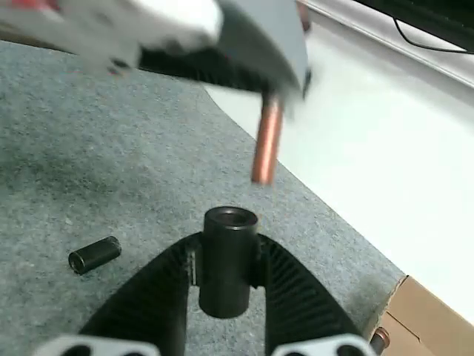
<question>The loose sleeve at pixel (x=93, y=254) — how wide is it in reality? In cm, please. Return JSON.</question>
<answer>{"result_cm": 1.8}</answer>
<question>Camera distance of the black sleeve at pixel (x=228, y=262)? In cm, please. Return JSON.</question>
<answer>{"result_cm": 11.3}</answer>
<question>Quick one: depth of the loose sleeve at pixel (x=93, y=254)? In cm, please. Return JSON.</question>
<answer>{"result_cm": 24.7}</answer>
